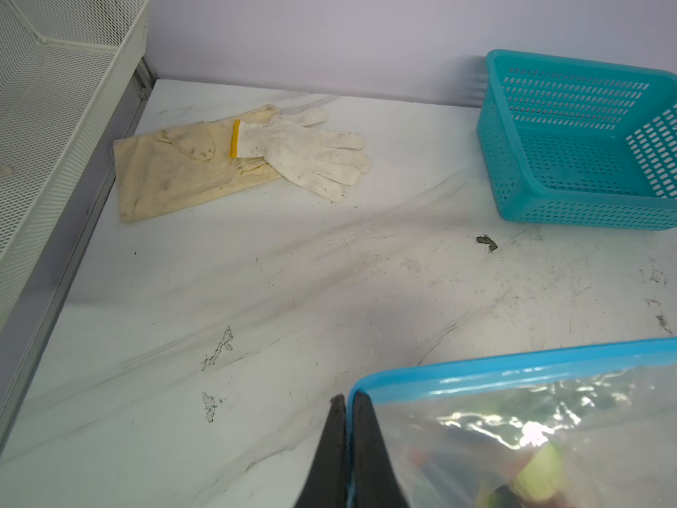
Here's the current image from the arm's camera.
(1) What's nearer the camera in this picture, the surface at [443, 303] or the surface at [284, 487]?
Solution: the surface at [284, 487]
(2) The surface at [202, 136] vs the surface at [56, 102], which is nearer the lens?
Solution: the surface at [56, 102]
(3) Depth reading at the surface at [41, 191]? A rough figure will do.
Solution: approximately 18 cm
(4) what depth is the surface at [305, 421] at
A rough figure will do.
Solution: approximately 30 cm
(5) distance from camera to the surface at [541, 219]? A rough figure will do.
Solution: approximately 40 cm
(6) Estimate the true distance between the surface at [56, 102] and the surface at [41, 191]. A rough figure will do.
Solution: approximately 18 cm
